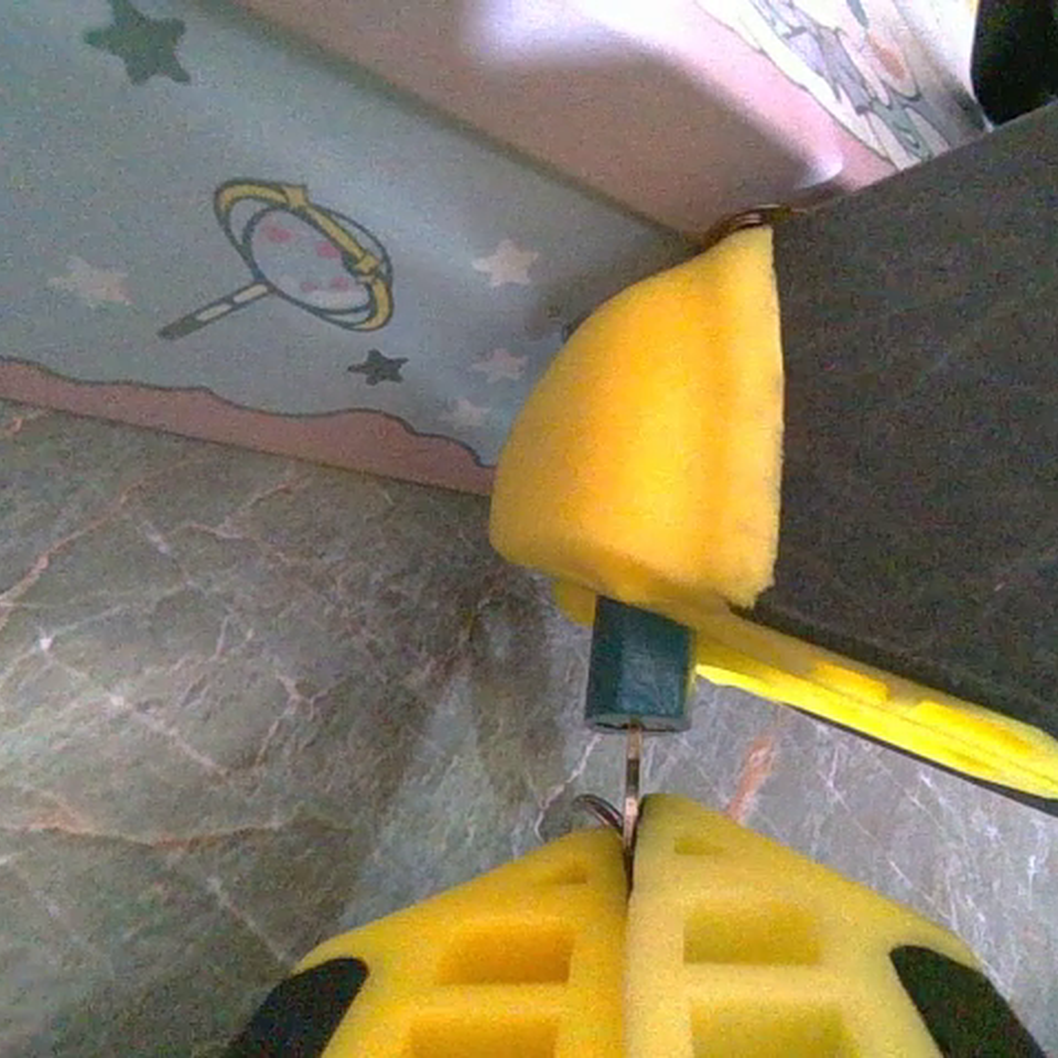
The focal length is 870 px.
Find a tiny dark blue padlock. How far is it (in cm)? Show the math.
Position in the image: (635, 662)
Edge pixels: (588, 663), (694, 671)
Size in the image = √((694 − 588)² + (671 − 663)²) = 106 px
Actual size ≈ 1.1 cm
Depth = focal length × actual size / size in the image = 870 × 1.1 / 106 = 9.0 cm
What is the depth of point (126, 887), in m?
0.08
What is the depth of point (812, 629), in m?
0.07
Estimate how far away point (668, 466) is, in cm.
7.3
